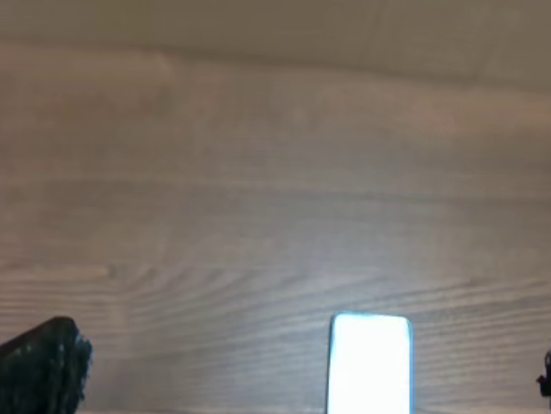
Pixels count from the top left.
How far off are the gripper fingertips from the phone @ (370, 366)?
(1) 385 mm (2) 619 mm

1

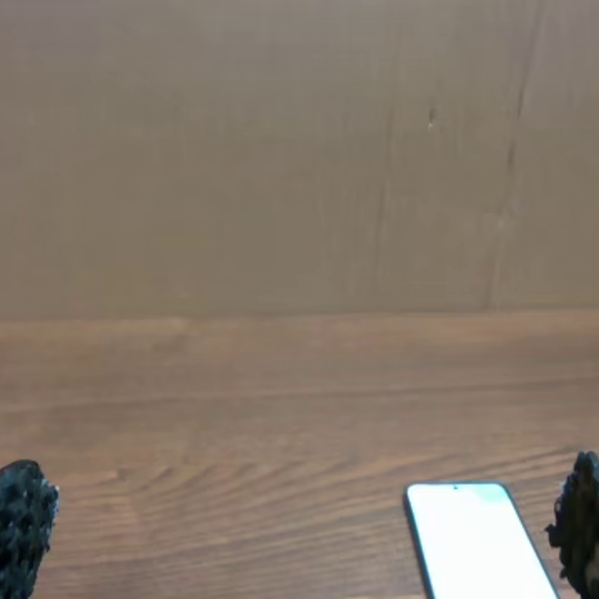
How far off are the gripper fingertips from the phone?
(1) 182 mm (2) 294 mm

2

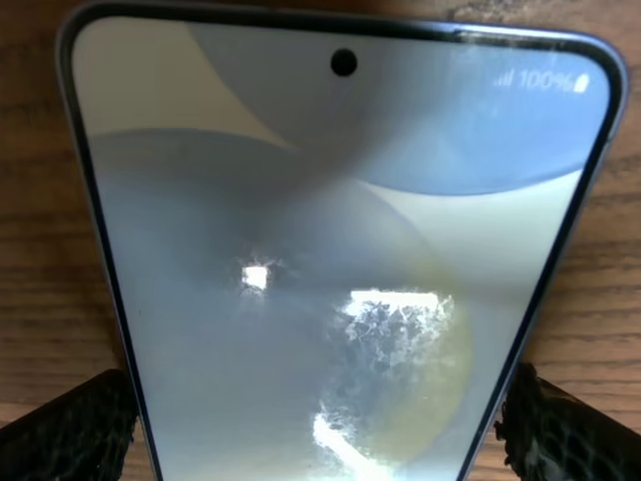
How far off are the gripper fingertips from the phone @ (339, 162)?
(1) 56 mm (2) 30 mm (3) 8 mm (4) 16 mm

1

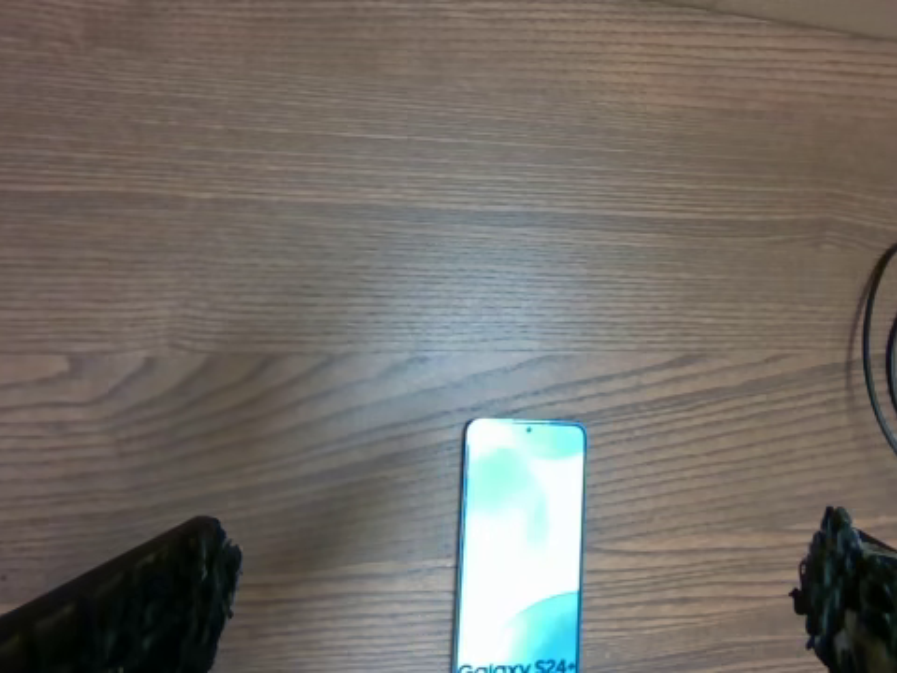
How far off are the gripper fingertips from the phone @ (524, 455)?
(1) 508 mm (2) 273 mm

2

